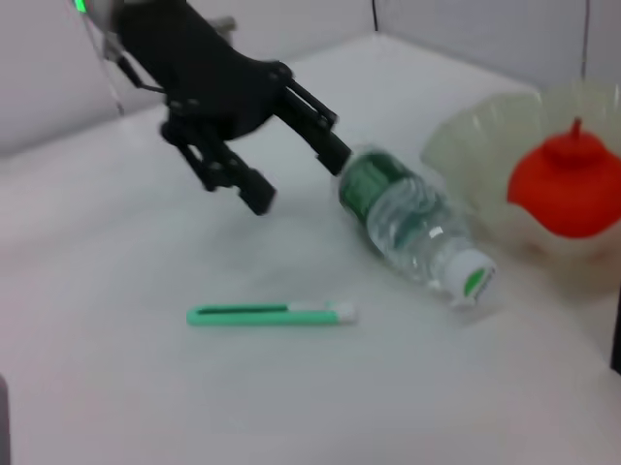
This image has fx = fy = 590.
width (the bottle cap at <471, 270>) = 0.029m
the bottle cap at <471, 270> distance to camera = 0.360m
